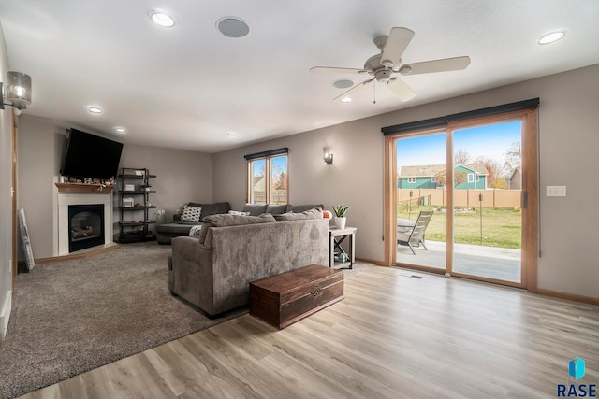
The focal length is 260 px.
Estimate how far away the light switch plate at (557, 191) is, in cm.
300.1
